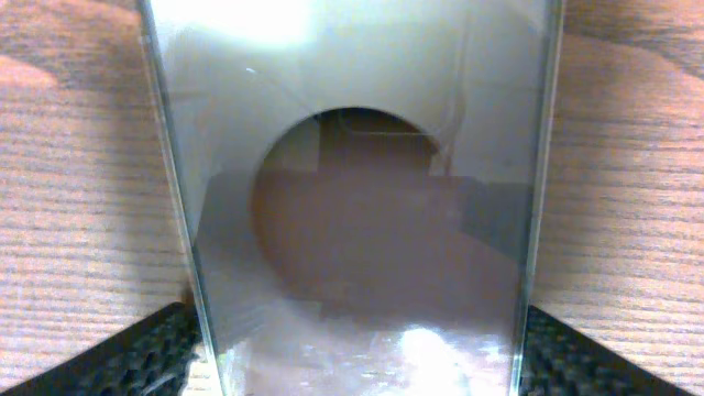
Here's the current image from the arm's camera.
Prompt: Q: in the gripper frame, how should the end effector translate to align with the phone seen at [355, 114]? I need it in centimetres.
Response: 0.1cm right; 5.5cm up

